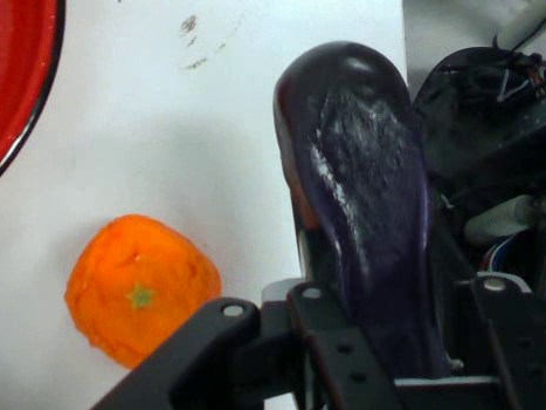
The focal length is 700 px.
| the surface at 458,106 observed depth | 0.81 m |
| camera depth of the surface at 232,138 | 0.33 m |
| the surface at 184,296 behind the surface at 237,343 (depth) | 0.13 m |
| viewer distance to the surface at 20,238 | 0.31 m |
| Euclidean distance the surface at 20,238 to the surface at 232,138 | 0.10 m |
